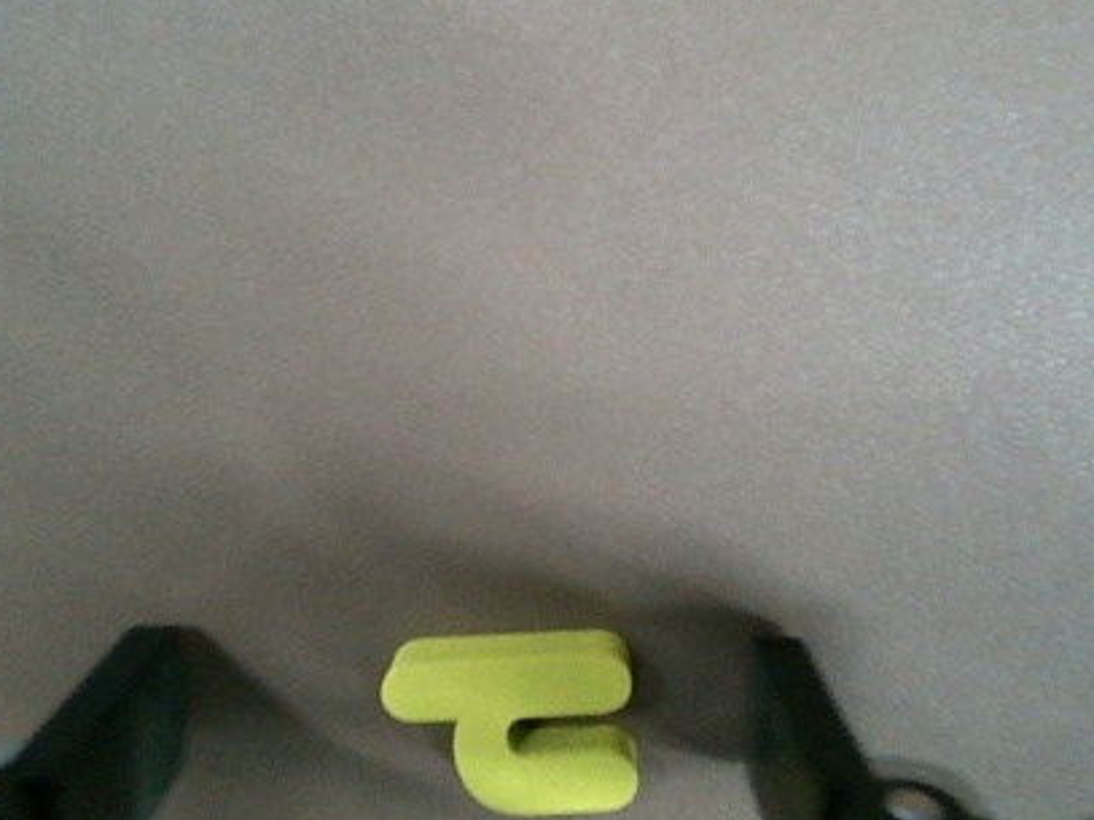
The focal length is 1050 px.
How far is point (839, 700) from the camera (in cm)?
14.6
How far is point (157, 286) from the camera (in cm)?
14.0
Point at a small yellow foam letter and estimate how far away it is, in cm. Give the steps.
Location: (509, 689)
Endpoints: (506, 636), (513, 814)
Span in pixels = √((513 − 506)² + (814 − 636)²) = 178 px
Physical span ≈ 2.4 cm
Depth = focal length × physical span / span in pixels = 1050 × 2.4 / 178 = 14.2 cm
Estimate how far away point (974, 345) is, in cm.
13.9
